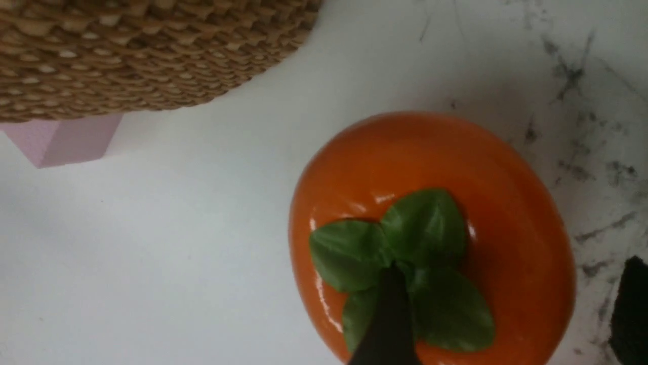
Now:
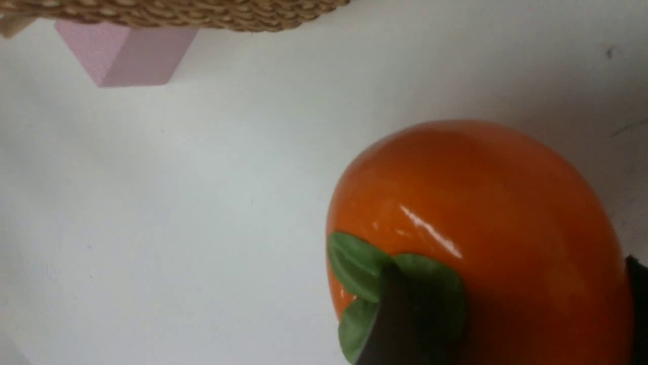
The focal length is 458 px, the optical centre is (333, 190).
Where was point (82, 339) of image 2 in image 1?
out of view
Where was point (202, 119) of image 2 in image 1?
[133, 188]
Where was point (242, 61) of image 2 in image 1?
[163, 136]
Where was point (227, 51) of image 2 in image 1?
[150, 128]
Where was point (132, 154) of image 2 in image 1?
[72, 225]
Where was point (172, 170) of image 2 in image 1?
[110, 236]
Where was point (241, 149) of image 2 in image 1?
[169, 211]
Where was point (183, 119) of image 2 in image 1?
[116, 189]
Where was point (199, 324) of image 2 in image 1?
out of view
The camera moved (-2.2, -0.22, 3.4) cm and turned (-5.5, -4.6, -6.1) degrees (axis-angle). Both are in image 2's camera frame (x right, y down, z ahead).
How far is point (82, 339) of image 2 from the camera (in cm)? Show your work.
Match in image 1: out of view, so can't triangulate
Depth by eye: about 30.0 cm
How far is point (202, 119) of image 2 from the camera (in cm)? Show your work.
Match in image 1: (133, 188)
Lens distortion: small
Corrected for the turn = (133, 188) rotated by (5.5, 4.6, 6.1) degrees = (178, 126)
Shift in x = 178 - 202 = -24 px
Pixels from centre = 178 - 333 = -155 px
Depth = (focal length * move right - pixels from centre * move ahead) / shift = (458 * (-2.2) - (-155) * 3.4) / (-24) = (-1007.6 - (-527)) / (-24) = -480.6 / (-24) = 20.0 cm
